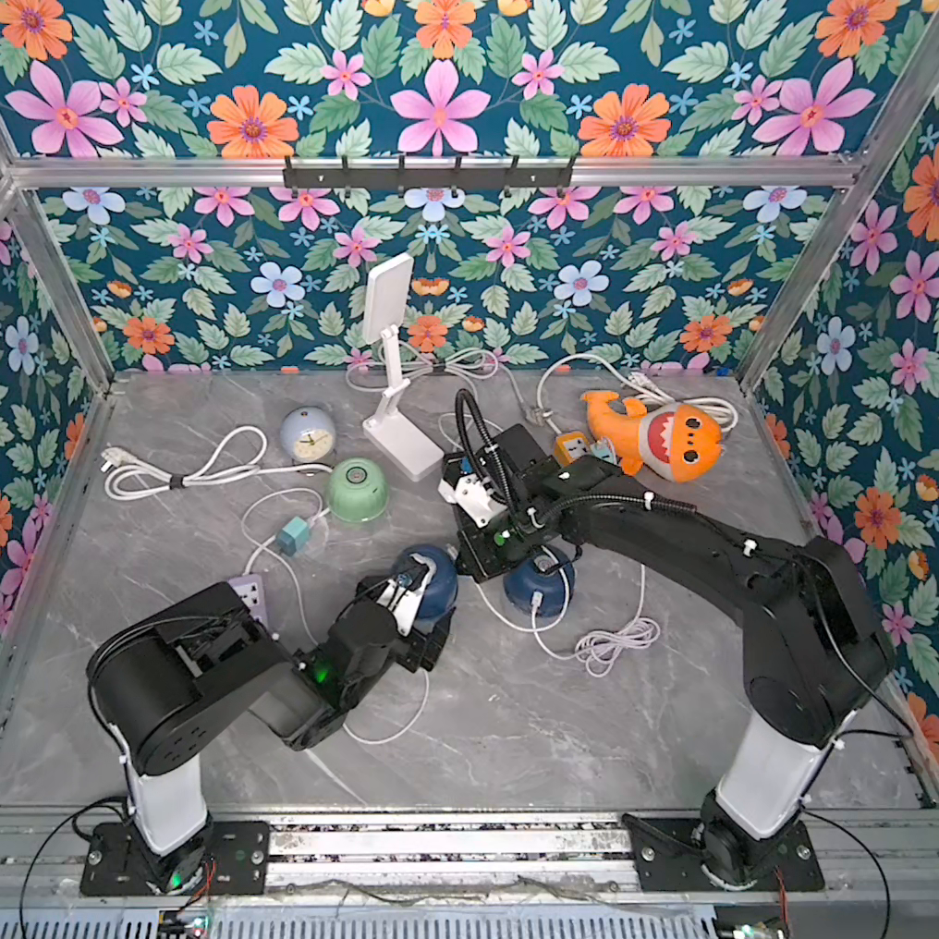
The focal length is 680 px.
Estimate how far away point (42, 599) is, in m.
0.980
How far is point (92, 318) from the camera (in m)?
1.169
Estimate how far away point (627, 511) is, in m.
0.599
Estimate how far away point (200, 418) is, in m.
1.164
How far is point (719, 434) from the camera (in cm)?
104.1
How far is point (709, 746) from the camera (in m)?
0.839
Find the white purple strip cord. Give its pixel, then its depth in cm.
(239, 454), 111.6 cm
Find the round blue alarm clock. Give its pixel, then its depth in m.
(308, 433), 1.042 m
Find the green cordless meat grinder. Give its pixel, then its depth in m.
(358, 488), 0.945 m
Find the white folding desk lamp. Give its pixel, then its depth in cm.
(387, 287), 86.7 cm
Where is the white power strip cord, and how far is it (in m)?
(643, 386), 1.179 m
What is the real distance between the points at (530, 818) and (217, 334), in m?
0.883
